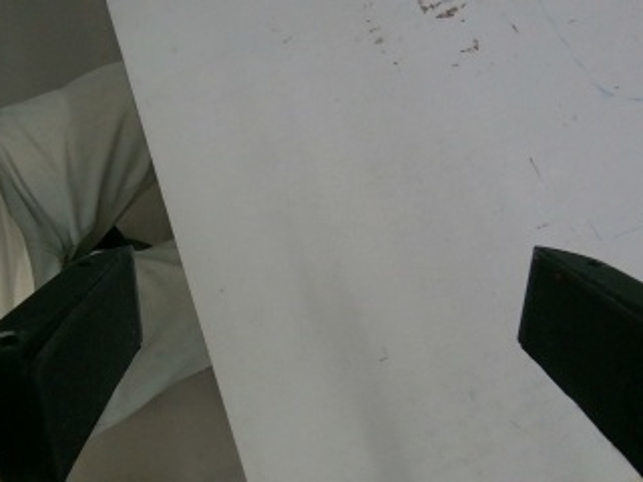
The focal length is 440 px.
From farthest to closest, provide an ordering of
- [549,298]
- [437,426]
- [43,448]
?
[437,426] > [549,298] > [43,448]

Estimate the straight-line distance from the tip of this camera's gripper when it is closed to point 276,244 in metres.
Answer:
0.174

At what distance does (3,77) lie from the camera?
3.591 ft

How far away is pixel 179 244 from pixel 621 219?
27.9cm

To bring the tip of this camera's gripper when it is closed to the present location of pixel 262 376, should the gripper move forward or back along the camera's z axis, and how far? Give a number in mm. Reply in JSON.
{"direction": "forward", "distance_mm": 151}

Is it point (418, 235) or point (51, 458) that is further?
point (418, 235)

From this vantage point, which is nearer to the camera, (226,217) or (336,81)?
(226,217)

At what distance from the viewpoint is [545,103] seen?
0.303 metres

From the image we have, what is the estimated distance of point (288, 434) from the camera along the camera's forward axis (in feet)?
0.836

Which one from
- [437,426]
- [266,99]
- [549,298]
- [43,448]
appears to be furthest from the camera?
[266,99]

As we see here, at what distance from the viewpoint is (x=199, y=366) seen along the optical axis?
44.2 cm

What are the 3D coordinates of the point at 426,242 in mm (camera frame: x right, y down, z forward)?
(66, 1, 281)

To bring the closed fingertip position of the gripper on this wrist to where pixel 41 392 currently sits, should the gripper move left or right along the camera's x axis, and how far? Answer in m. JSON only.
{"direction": "left", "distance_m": 0.039}

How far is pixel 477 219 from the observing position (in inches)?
11.18

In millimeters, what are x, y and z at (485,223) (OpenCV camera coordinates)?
(102, -11, 283)

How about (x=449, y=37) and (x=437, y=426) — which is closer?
(x=437, y=426)

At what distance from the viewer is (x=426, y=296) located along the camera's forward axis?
0.273m

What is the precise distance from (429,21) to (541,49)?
0.080 meters

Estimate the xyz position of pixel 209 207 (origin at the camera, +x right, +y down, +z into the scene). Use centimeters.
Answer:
(-7.6, -2.3, 29.2)

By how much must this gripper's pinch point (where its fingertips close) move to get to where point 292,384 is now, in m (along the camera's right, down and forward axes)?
(-0.018, 0.080, 0.149)

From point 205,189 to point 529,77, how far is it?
0.235 meters

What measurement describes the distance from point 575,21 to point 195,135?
27.9 centimetres

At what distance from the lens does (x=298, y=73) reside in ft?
1.037

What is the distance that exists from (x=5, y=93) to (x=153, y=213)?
64.3 cm

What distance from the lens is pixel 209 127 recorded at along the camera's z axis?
30.8cm

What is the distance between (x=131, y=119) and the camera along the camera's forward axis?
0.475 m

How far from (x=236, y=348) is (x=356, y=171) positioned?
0.139 meters
